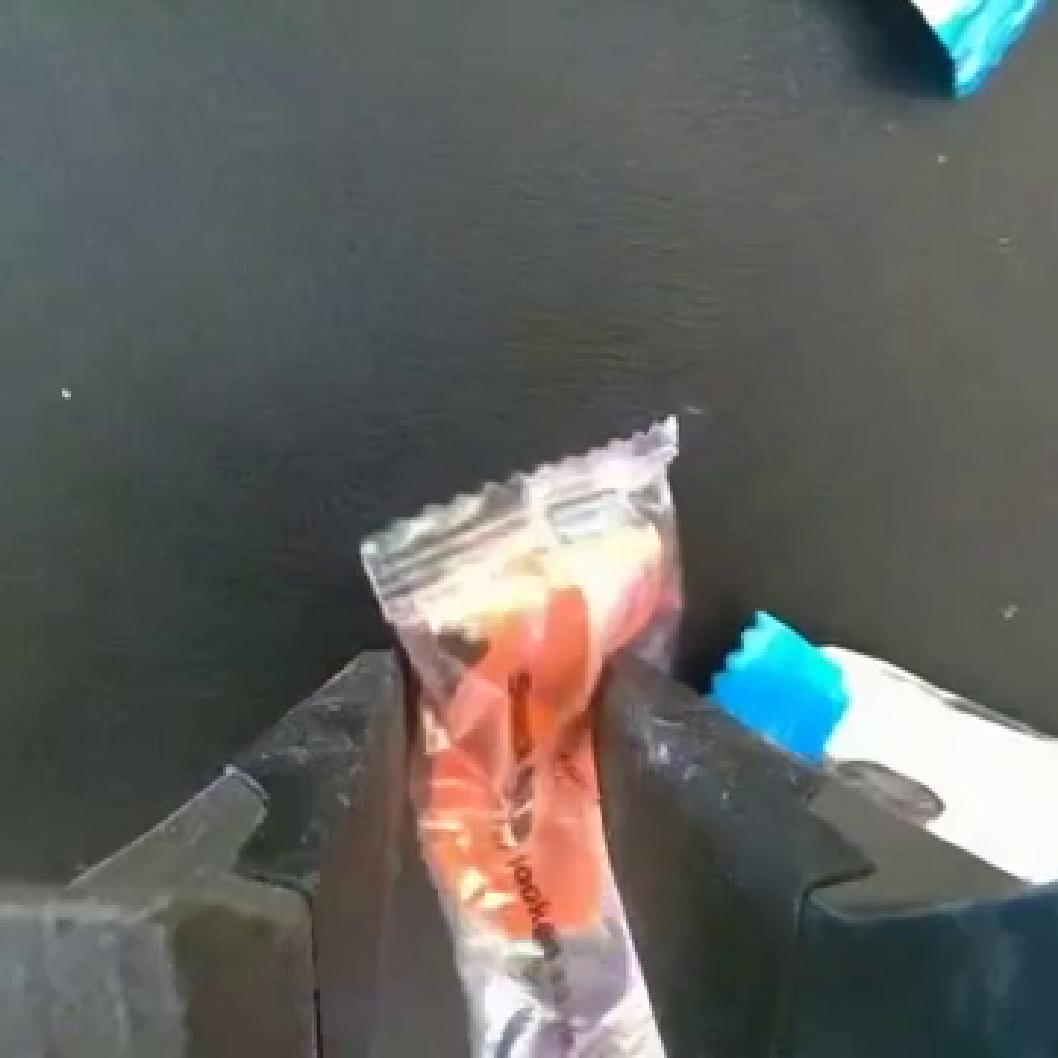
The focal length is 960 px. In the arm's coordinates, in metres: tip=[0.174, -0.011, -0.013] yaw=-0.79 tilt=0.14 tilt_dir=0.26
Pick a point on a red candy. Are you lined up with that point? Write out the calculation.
Red candy: at (524, 692)
Going straight down, the gripper lands at: (508, 702)
Gap right in the picture ≈ 0.001 m
Gap up in the picture ≈ 0.005 m
Picture right, in the arm's axes = (cos(yaw), sin(yaw)) = (cos(-0.79), sin(-0.79)) = (0.704, -0.710)
Picture up, in the arm's axes = (-sin(yaw), cos(yaw)) = (0.710, 0.704)
Move = gap right * picture right + gap up * picture up = 0.001 * (0.704, -0.710) + 0.005 * (0.710, 0.704) = (0.004, 0.003) m
Target = tip + move = (0.174, -0.011) + (0.004, 0.003) = (0.178, -0.008) m
Length of the move = sqrt(0.004^2 + 0.003^2) = 0.005 m
Lined up (within 0.02 m)? 0.005 < 0.02, so yes
